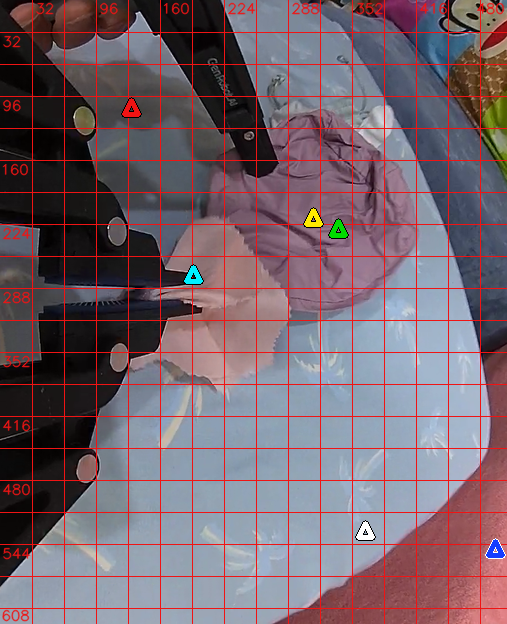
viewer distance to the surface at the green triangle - 0.200 m
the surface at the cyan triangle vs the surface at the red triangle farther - the surface at the red triangle
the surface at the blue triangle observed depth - 0.208 m
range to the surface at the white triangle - 0.185 m
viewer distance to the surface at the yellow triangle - 0.195 m
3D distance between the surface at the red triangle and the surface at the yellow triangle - 0.132 m
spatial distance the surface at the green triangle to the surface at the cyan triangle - 0.113 m
